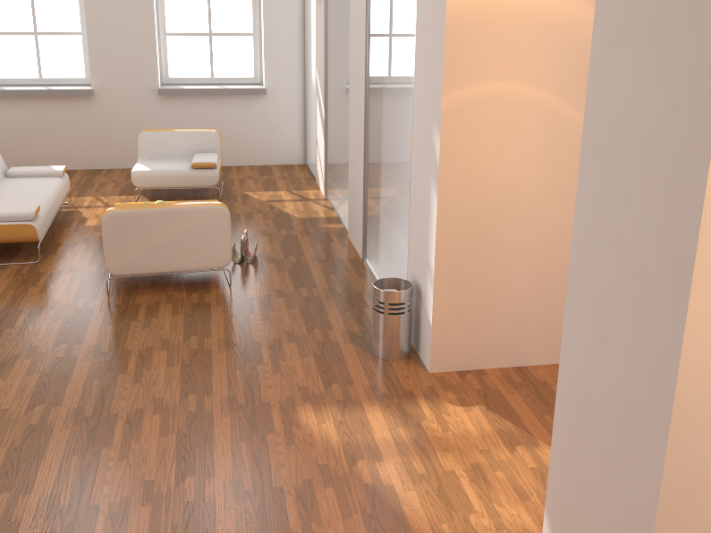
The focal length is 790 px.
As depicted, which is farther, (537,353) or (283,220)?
(283,220)

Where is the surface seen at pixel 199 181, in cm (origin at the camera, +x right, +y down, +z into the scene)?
(-165, -91, 841)

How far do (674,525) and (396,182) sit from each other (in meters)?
3.41

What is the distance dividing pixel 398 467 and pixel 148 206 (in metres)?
2.91

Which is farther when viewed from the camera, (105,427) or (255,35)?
(255,35)

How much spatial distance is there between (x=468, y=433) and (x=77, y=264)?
12.6ft

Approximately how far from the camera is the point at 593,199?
8.42ft

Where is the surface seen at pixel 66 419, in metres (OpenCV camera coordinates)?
(-1.50, 0.80, 4.14)

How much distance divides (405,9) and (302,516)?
3.12 m

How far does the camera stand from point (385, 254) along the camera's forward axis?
5.84 m

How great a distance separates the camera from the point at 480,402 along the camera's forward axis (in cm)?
436

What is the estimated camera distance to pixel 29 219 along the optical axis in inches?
253

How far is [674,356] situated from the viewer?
2151mm

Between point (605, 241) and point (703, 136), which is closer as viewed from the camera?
point (703, 136)

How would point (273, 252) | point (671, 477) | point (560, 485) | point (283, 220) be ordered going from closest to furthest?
point (671, 477) → point (560, 485) → point (273, 252) → point (283, 220)

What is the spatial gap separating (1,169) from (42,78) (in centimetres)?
246

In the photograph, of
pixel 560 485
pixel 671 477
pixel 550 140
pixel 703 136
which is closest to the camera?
pixel 703 136

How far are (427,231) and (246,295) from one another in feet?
5.94

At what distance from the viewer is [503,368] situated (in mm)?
4775

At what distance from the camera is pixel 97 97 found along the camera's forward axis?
974cm

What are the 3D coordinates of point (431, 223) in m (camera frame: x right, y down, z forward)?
(0.43, -0.25, 4.50)

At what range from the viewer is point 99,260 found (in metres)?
6.60

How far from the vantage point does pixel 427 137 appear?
4488mm
